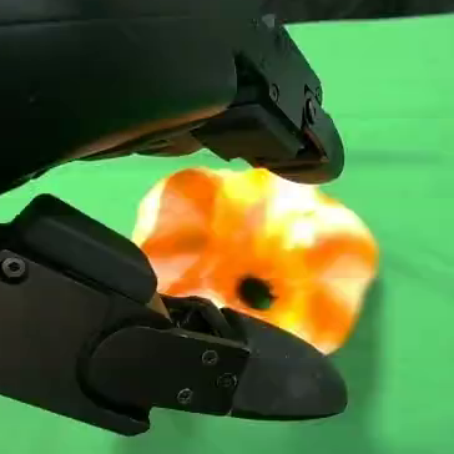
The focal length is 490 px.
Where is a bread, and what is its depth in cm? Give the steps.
Location: (257, 256)
Endpoints: (140, 204), (368, 287)
Span in the image = sqrt((368 - 140)^2 + (287 - 204)^2) = 243 px
Real span ≈ 10.4 cm
Distance = focal length * real span / span in the image = 490 * 10.4 / 243 = 21.0 cm
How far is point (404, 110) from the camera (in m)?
0.350
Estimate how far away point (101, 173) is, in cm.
35.4
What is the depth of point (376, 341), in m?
0.185
